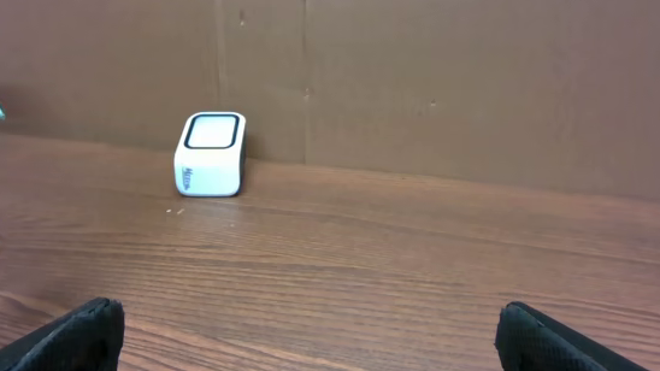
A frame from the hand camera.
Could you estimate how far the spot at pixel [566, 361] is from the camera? 2.8 inches.
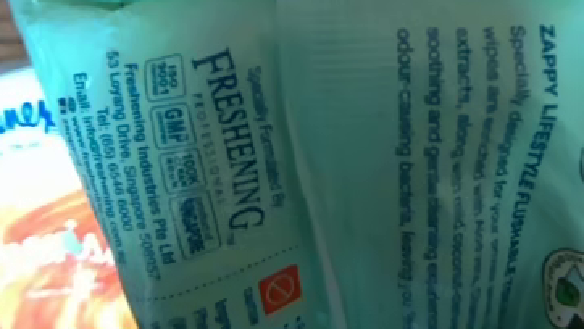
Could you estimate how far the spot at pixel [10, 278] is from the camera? 5.2 inches.
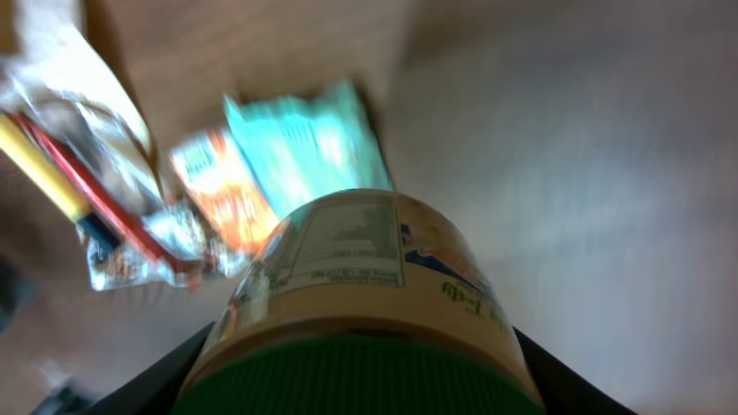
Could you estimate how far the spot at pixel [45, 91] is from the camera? 8.0 inches.
